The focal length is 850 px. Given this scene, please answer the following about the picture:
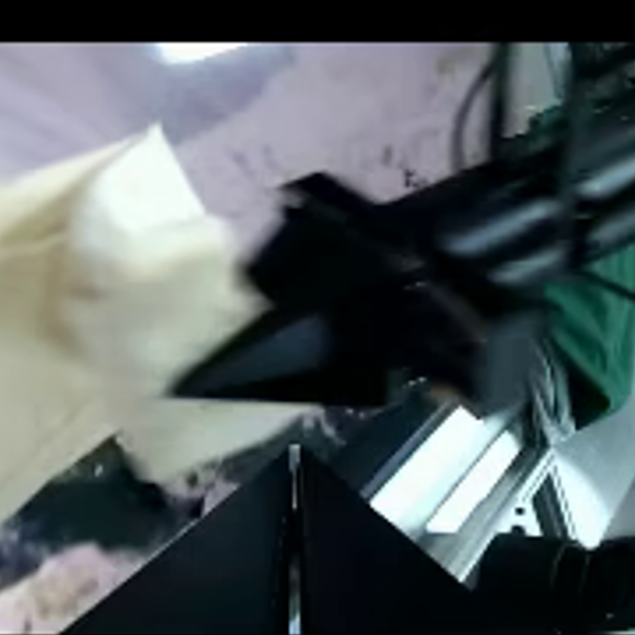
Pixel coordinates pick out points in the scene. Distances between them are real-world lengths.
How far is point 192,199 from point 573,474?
573 mm

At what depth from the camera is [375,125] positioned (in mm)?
790

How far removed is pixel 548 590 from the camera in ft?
2.362

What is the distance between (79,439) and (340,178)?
1.114 feet

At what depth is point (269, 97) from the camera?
0.685m

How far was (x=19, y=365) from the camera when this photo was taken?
0.499 metres

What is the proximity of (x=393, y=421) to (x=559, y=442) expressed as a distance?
0.253m

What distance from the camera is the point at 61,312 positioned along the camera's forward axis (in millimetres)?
525

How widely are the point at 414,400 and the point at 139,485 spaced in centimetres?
31.6

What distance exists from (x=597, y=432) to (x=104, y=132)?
0.710 metres

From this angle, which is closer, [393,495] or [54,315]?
[54,315]

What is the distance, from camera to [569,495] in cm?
93.9

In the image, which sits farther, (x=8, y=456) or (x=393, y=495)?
(x=393, y=495)

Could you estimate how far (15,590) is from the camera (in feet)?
1.595

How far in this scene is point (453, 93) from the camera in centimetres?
89.6

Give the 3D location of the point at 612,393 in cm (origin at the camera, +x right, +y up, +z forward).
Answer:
(30.6, -7.9, 88.8)

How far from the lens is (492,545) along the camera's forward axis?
2.575ft

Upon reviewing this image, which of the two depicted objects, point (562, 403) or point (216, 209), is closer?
point (216, 209)

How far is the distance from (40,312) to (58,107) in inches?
5.18

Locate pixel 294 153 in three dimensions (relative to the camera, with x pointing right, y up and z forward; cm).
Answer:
(-1.9, 13.5, 70.2)

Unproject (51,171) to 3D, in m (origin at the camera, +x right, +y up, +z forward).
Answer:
(-0.166, 0.092, 0.529)
